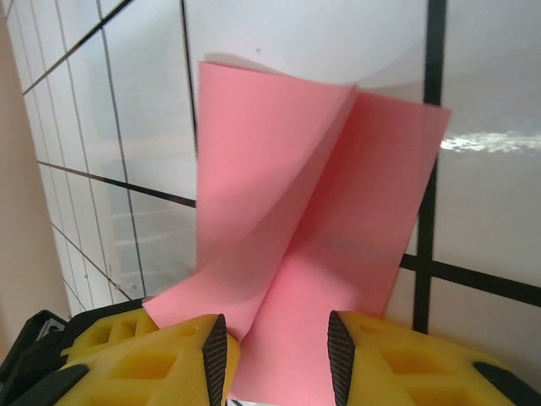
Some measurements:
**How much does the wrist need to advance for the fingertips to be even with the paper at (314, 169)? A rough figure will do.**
23 mm.

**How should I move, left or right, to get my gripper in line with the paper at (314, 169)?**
Right.

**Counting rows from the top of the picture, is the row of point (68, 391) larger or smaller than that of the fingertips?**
Larger.

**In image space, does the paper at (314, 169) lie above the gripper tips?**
Yes.

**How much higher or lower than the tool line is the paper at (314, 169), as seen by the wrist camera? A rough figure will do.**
39 mm up.

